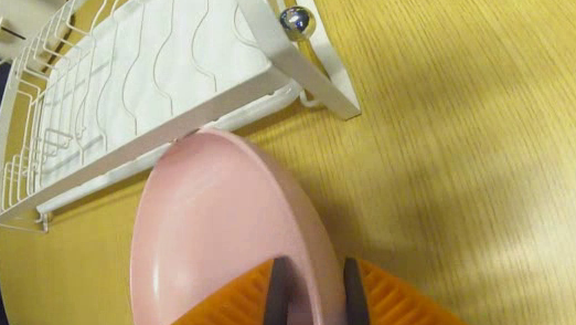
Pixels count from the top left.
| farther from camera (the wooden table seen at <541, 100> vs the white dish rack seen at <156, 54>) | white dish rack |
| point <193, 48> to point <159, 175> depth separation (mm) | 60 |
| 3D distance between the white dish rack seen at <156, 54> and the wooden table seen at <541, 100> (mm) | 309 |
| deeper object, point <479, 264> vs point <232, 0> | point <232, 0> |
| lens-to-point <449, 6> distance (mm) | 192 |
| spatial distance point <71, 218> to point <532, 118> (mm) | 419 |
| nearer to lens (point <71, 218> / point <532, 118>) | point <532, 118> |
